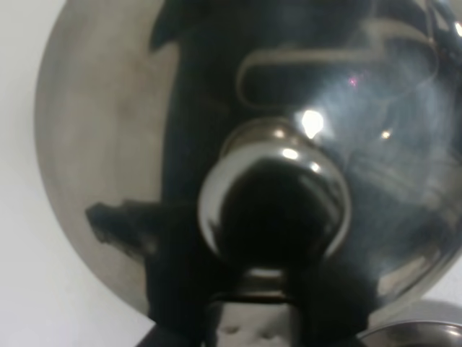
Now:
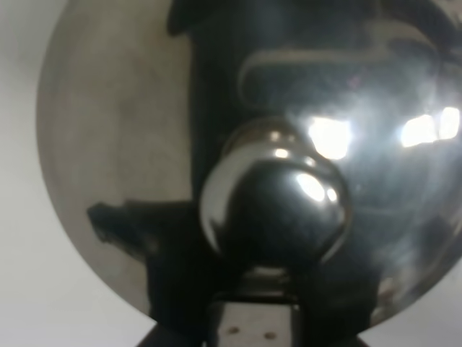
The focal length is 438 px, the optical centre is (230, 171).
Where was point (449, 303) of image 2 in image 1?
out of view
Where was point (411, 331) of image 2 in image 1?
out of view
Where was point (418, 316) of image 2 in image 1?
out of view
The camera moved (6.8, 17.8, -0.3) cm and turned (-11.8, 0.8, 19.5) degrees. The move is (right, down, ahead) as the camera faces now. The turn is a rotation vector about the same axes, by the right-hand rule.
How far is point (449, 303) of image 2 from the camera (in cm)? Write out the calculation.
Same point in image 1: out of view, so can't triangulate
Depth by eye ≈ 27.5 cm
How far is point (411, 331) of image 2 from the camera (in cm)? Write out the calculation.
Same point in image 1: out of view, so can't triangulate
Depth by eye ≈ 29.0 cm
